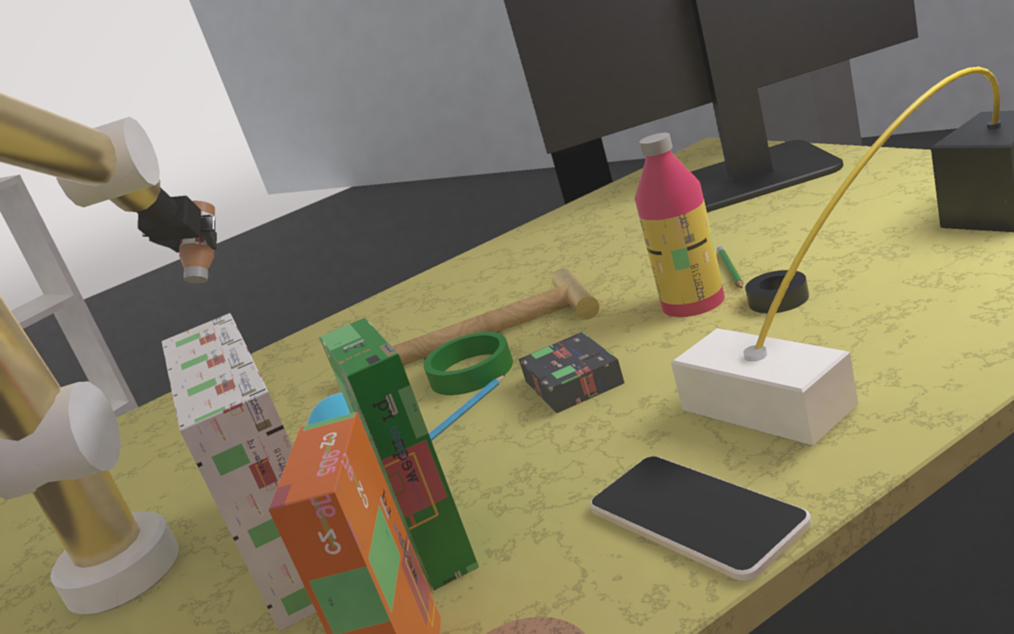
Would you say the point at (140, 565) or the point at (42, 340) is farther from the camera?
Answer:
The point at (42, 340).
camera to the hammer seen at (508, 315) distance pls
Answer:
1054 mm.
Which is farther from the spot the photo was taken from, the box seen at (571, 372) or the point at (264, 296)?
Answer:
The point at (264, 296).
How much more remote from the camera is the point at (796, 13) than the point at (986, 218)?
Answer:
287 mm.
Find the distance between the pen seen at (730, 267) and the camera.
Answer:
1022 mm.
Please report the distance between the lens and the point at (540, 149).
Answer:
4430 mm.
Could you check if the point at (547, 389) is closer to the camera than 420 mm? True or false?
Answer:
False.
